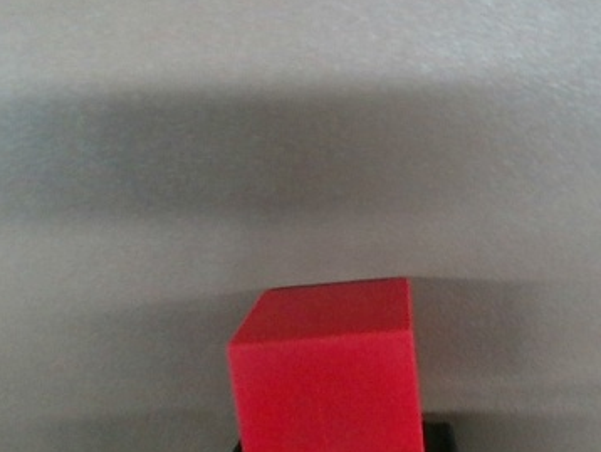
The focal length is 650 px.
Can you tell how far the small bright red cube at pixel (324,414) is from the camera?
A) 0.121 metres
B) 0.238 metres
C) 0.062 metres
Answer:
A)
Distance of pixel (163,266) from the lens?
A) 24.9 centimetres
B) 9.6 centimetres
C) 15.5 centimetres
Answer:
C)
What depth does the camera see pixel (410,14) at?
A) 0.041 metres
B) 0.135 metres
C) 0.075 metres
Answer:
B)
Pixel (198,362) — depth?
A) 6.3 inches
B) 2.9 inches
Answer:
A)
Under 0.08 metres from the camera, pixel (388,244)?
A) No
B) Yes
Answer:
A)
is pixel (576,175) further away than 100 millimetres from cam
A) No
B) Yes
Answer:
B)
